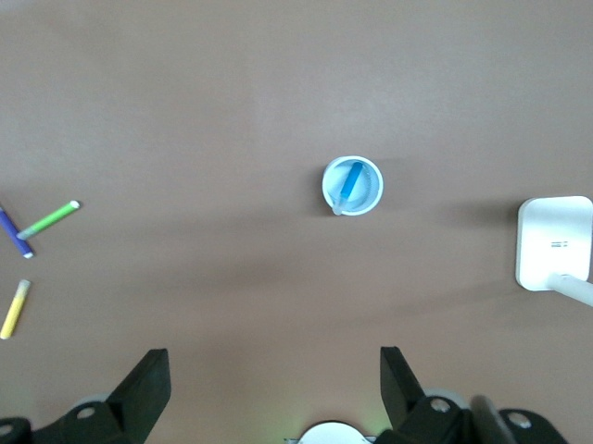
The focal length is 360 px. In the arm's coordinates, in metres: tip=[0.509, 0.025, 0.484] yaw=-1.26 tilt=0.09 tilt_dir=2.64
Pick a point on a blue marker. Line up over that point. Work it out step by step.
Blue marker: pixel (357, 166)
Where the gripper would land: (307, 208)
Offset right in the image ≈ 0.081 m
Offset up in the image ≈ 0.074 m
Image right, in the arm's axes = (cos(yaw), sin(yaw)) = (cos(-1.26), sin(-1.26)) = (0.306, -0.952)
Image up, in the arm's axes = (-sin(yaw), cos(yaw)) = (0.952, 0.306)
Move = offset right × image right + offset up × image up = 0.081 × (0.306, -0.952) + 0.074 × (0.952, 0.306) = (0.095, -0.054) m
Target = tip + move = (0.509, 0.025) + (0.095, -0.054) = (0.604, -0.029) m
Distance to move = √(0.095² + (-0.054)²) = 0.109 m
Lined up to begin with (within 0.02 m)? 0.109 ≥ 0.02, so no
